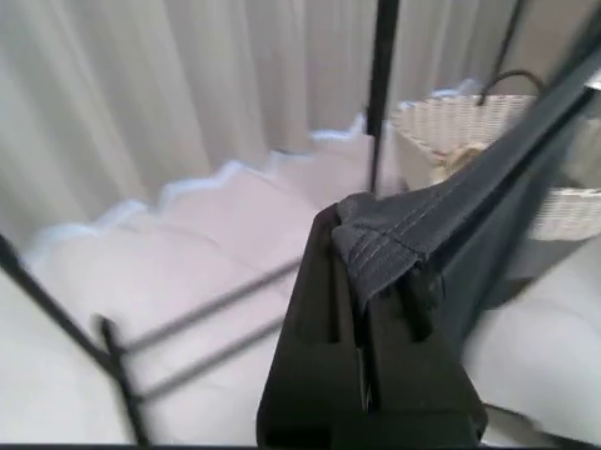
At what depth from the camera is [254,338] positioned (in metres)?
1.054

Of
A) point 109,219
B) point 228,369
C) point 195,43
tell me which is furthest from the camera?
point 109,219

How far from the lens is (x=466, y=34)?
1642mm

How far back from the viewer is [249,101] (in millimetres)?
1306

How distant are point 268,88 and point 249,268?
58.1 centimetres

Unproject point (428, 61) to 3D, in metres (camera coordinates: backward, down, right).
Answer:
(-1.625, -0.659, 0.519)

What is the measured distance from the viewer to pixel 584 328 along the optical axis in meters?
1.026

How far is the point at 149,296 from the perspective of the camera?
1156mm

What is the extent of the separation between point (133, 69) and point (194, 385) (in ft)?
2.776

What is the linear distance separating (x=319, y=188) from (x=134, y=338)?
2.492 ft

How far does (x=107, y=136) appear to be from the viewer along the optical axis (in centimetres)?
117.2

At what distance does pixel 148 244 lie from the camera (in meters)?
1.283

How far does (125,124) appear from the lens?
1170 mm

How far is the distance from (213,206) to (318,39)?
2.115 ft

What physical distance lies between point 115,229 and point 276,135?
62.5 cm

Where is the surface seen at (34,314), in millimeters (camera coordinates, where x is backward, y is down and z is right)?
(-1118, 245, -725)

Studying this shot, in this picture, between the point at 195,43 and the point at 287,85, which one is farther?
the point at 287,85

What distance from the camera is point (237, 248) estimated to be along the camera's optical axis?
127.0cm

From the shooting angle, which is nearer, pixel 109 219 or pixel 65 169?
pixel 65 169

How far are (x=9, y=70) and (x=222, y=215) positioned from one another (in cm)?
66.9

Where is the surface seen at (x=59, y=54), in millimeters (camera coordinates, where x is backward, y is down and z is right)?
(-998, -416, -586)

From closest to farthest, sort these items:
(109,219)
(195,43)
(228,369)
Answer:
(228,369)
(195,43)
(109,219)

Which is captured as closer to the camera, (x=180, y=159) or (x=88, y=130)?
(x=88, y=130)
